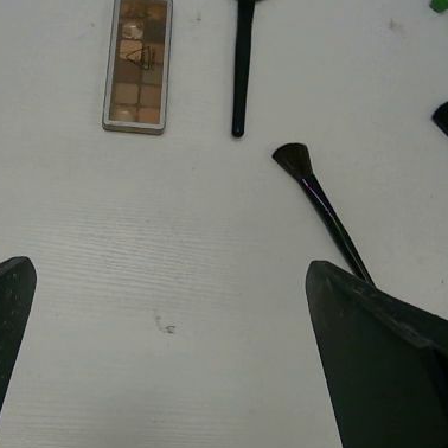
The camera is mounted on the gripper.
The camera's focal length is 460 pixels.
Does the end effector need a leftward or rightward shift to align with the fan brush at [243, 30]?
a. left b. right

b

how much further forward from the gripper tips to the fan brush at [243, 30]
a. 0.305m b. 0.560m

a

